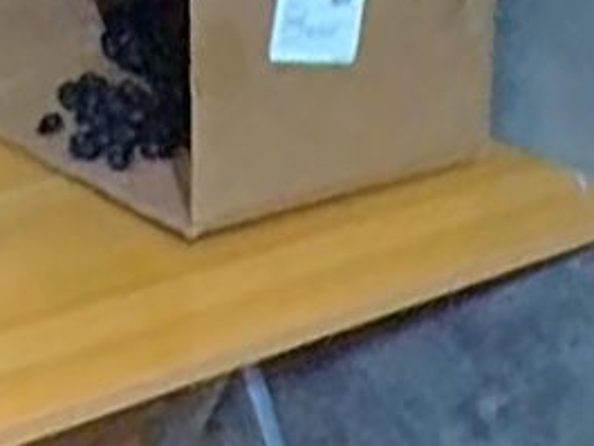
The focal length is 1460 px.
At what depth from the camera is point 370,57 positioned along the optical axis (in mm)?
1063

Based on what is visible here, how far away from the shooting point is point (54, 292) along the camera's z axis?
3.154ft

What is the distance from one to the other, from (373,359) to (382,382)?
0.024 meters

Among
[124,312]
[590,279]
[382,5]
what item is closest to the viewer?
[124,312]

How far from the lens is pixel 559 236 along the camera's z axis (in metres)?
1.051

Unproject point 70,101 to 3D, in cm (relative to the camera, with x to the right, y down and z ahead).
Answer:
(-19.3, -10.3, 123.9)

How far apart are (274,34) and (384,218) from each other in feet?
0.491

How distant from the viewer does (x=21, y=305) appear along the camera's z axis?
92.6 cm

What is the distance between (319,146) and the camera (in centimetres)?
105.7

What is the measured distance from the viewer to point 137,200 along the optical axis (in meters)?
1.054

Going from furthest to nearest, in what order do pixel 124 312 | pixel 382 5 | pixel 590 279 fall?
pixel 590 279
pixel 382 5
pixel 124 312

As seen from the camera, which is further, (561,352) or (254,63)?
(561,352)

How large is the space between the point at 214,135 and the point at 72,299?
0.147 metres

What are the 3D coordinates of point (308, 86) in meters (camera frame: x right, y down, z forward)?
(0.008, -0.097, 1.039)

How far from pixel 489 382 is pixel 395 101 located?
0.343m

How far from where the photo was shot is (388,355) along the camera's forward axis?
1.423m

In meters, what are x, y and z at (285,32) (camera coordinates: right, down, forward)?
(-0.008, -0.131, 1.003)

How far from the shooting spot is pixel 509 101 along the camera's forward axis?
1.157m

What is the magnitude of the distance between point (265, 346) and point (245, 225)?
0.146 m

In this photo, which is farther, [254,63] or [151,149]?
[151,149]

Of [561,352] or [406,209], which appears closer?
[406,209]

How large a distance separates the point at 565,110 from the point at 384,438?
453 millimetres

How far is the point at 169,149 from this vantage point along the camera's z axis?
1096mm
